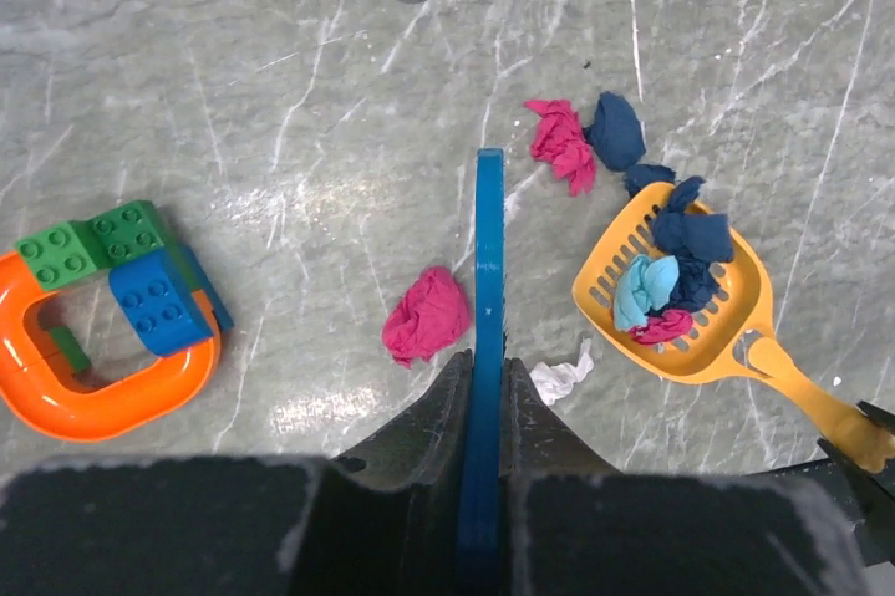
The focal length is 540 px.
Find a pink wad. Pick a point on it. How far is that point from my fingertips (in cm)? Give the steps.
Where the fingertips would meet: at (491, 365), depth ≈ 14.9 cm
Pink wad: at (560, 148), depth ≈ 39.0 cm
Ahead = object depth − fingertip depth = 39.0 − 14.9 = 24.1 cm
Right of the fingertips ≈ 4.0 cm
Down from the fingertips ≈ -12.9 cm
Total distance = √(ahead² + right² + down²) = √(24.1² + 4.0² + (-12.9)²) = 27.6 cm
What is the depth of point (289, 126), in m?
0.374
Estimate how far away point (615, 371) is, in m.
0.446
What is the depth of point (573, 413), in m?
0.443
